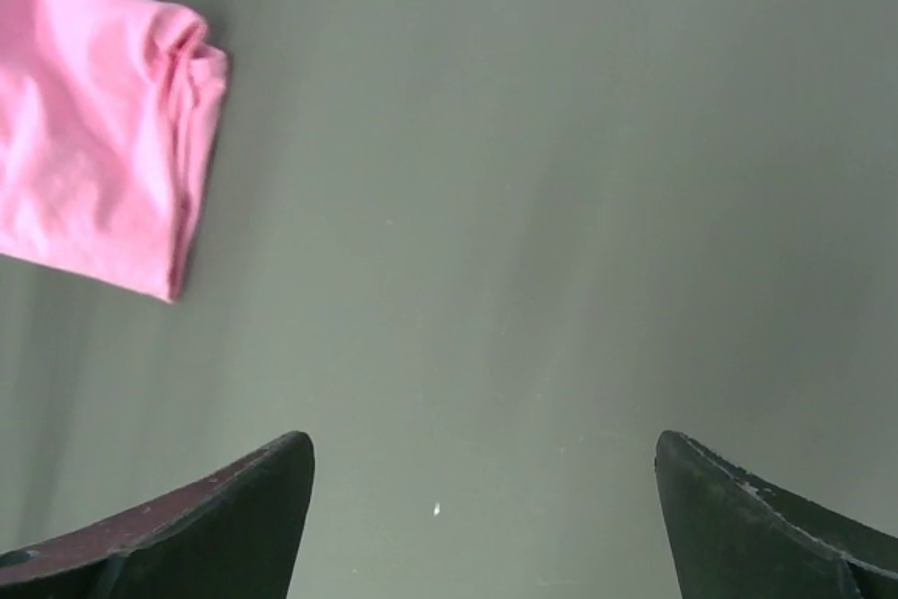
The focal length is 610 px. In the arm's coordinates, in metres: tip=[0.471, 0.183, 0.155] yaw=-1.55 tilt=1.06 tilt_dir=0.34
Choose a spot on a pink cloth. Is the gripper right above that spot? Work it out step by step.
Pink cloth: pixel (113, 80)
Going straight down, the gripper lands at: (637, 435)
Gap right in the picture ≈ -0.360 m
Gap up in the picture ≈ 0.246 m
Picture right, in the arm's axes = (cos(yaw), sin(yaw)) = (cos(-1.55), sin(-1.55)) = (0.021, -1.000)
Picture up, in the arm's axes = (-sin(yaw), cos(yaw)) = (1.000, 0.021)
Move = gap right * picture right + gap up * picture up = -0.360 * (0.021, -1.000) + 0.246 * (1.000, 0.021) = (0.238, 0.365) m
Goal = tip + move = (0.471, 0.183) + (0.238, 0.365) = (0.709, 0.548) m
Distance to move = sqrt(0.238^2 + 0.365^2) = 0.436 m
Lined up (within 0.02 m)? 0.436 >= 0.02, so no
